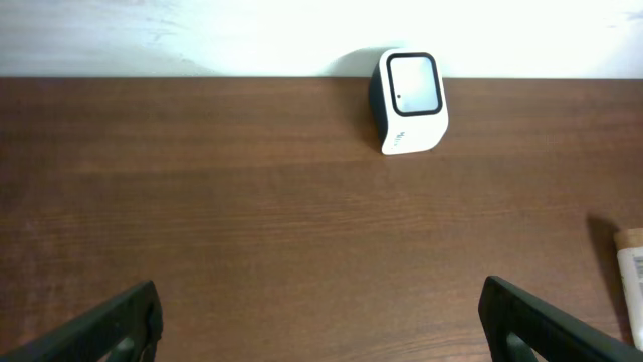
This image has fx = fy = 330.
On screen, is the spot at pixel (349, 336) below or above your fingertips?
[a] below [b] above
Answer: a
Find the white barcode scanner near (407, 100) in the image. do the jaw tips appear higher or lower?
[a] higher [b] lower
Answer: b
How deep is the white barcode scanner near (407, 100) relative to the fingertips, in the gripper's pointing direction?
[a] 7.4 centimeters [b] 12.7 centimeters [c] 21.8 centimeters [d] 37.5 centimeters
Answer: d
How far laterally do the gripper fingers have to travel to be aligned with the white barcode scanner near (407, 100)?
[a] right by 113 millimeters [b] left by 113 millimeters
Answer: a
